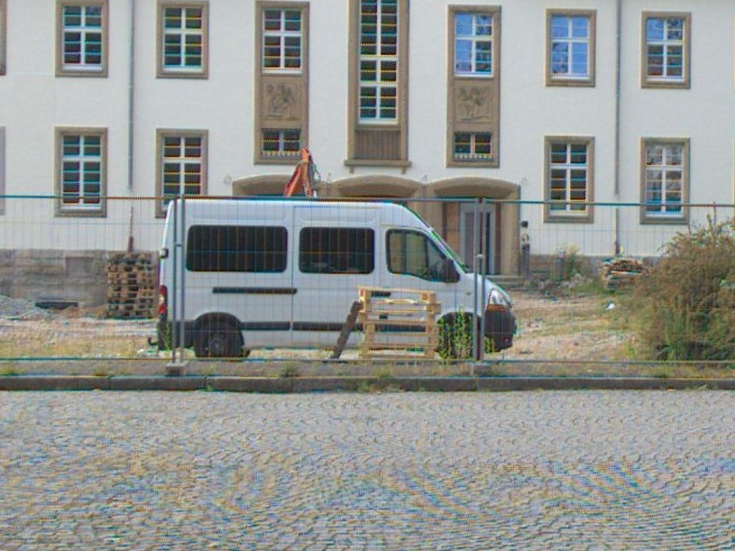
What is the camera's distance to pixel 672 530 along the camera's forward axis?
982 centimetres

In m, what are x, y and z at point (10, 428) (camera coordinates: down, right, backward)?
(1.16, -2.83, -14.91)

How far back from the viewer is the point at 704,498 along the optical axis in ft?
36.1

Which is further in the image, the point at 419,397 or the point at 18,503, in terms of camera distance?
the point at 419,397

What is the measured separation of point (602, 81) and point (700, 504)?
45532mm

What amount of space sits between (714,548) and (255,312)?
60.0 ft

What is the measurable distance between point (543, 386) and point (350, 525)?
10.2 meters

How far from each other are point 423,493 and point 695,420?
16.3 ft

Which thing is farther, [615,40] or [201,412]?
[615,40]

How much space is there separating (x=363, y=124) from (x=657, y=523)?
46.0 meters

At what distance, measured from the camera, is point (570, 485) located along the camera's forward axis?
11.5 meters

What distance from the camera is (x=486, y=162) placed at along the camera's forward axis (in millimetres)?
55439

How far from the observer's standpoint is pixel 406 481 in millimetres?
11875

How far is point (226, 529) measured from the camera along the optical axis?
9865mm

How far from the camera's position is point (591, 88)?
2179 inches

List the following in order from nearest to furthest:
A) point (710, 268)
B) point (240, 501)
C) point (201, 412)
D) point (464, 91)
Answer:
point (240, 501) < point (201, 412) < point (710, 268) < point (464, 91)

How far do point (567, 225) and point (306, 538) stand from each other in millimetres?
46551

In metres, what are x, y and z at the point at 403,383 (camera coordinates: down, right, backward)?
(1.19, 0.42, -21.08)

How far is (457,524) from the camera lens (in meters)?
9.99

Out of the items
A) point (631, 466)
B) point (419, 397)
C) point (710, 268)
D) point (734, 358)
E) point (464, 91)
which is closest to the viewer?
point (631, 466)

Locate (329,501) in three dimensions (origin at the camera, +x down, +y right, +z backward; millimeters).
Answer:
(1282, -219, -10950)

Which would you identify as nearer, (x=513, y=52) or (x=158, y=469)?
(x=158, y=469)

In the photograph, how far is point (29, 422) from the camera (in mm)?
15405
